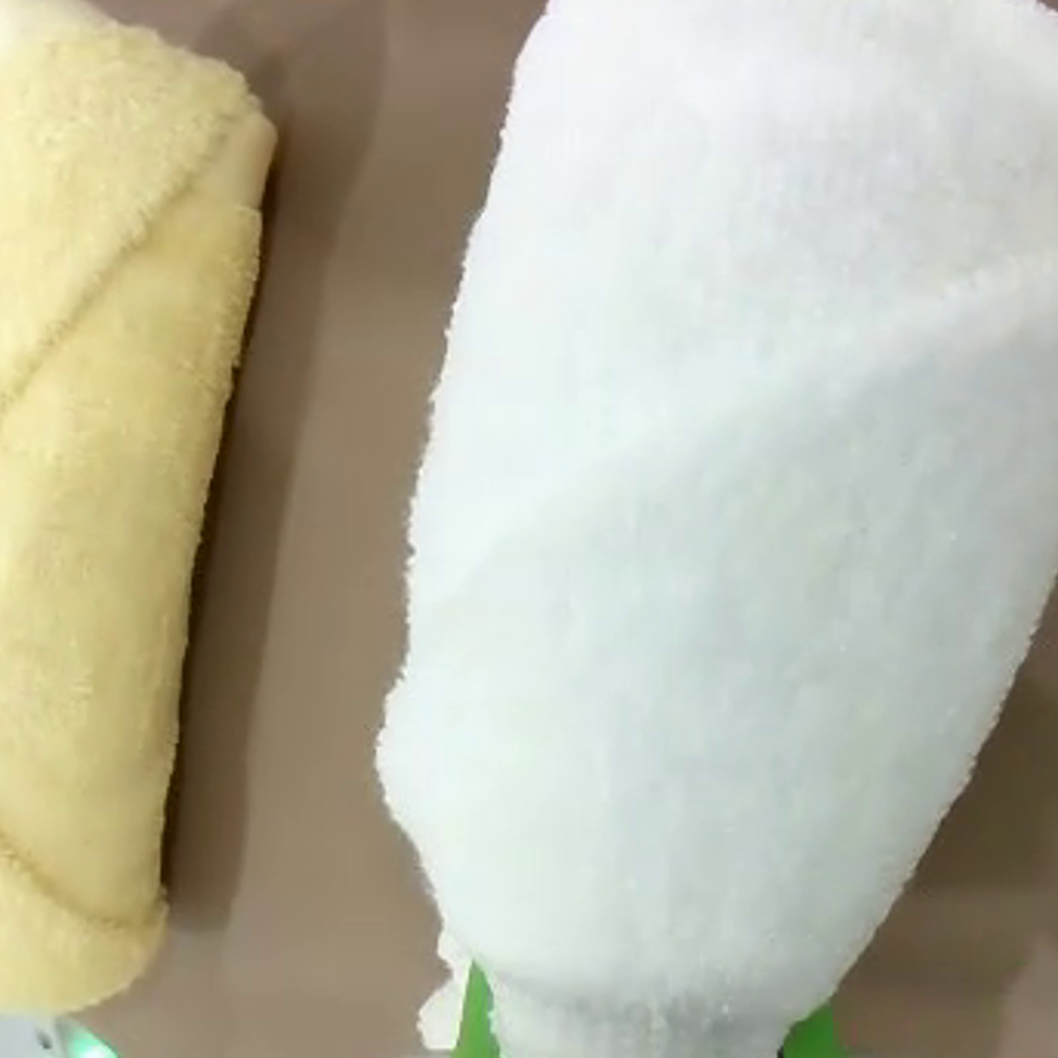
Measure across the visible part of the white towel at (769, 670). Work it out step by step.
True size ~ 6.7 cm
Endpoints: (407, 572), (987, 730)
Apparent size = sqrt((987 - 407)**2 + (730 - 572)**2) = 601 px
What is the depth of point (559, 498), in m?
0.108
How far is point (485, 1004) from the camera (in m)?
0.125
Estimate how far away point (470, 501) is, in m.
0.115
